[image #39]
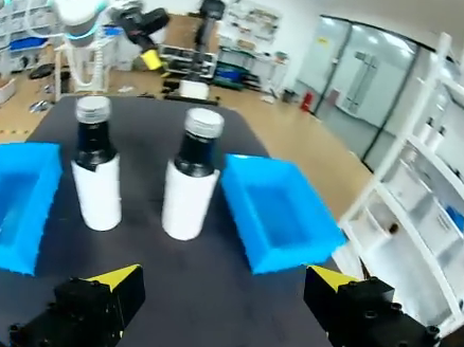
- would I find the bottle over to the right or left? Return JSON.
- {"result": "left"}
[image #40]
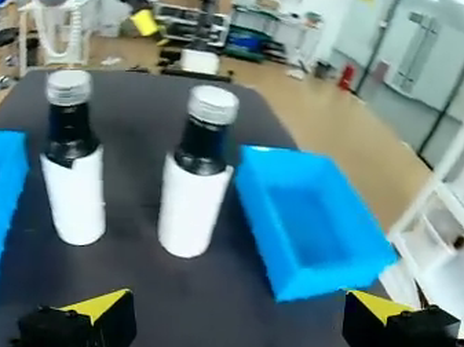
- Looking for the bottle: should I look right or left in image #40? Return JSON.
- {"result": "left"}
